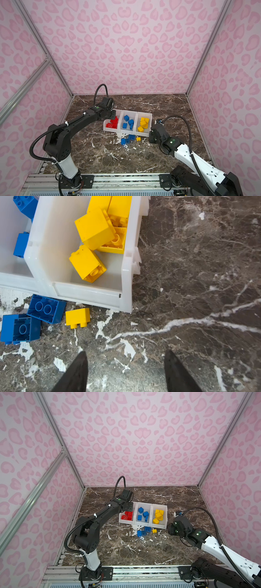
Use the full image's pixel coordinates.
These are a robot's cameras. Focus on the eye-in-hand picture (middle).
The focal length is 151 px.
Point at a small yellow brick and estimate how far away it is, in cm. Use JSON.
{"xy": [77, 317], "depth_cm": 21.6}
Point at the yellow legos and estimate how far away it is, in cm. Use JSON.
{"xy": [95, 227], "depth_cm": 18.9}
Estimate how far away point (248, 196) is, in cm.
21.4
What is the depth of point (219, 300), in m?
0.196
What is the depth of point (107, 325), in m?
0.220
